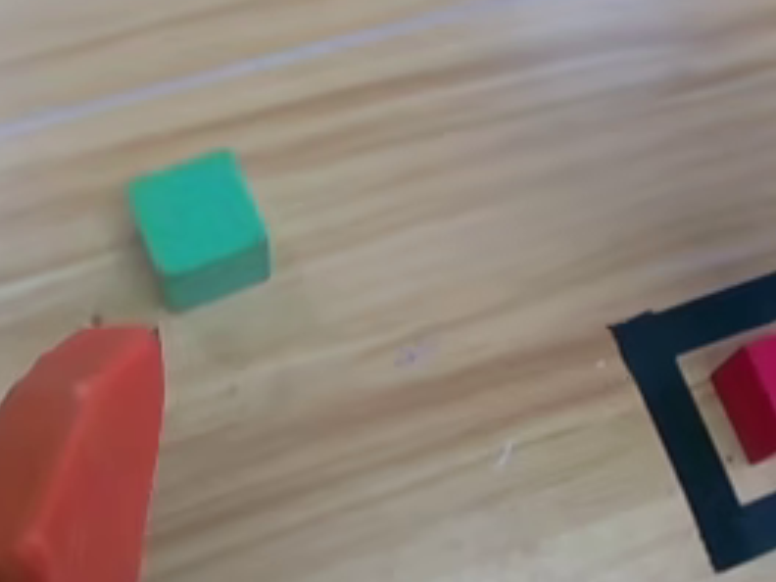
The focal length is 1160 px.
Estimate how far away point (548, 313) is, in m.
0.462
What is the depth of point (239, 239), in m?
0.414
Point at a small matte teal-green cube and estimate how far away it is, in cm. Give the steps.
Pixel: (195, 216)
Edges: (178, 167), (227, 296)
Size in the image = √((227 − 178)² + (296 − 167)²) = 138 px
True size ≈ 5.2 cm
Distance = focal length × true size / size in the image = 1160 × 5.2 / 138 = 43.7 cm
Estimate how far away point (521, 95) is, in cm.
49.4
